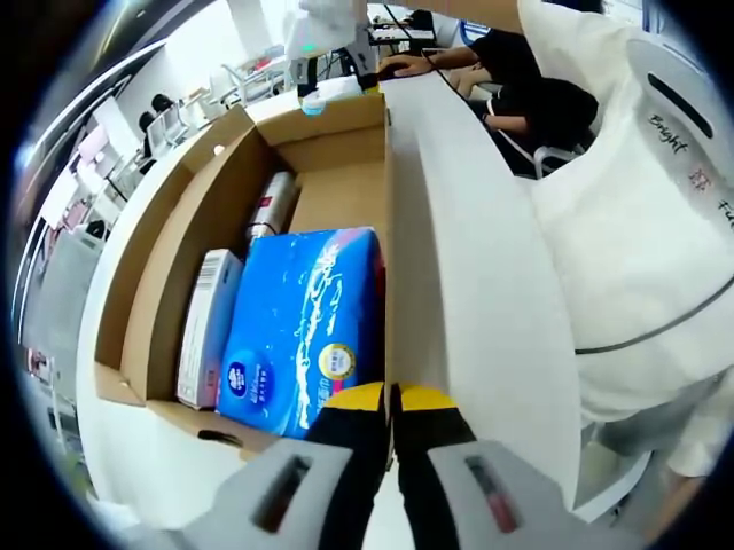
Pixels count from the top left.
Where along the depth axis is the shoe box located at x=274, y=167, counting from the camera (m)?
0.25 metres
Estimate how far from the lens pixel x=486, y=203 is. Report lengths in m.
0.23 metres
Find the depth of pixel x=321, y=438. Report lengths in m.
0.06 metres
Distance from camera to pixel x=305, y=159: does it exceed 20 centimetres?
yes
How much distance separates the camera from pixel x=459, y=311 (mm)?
181 millimetres
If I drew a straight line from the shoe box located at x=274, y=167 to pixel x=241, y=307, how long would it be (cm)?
19 centimetres
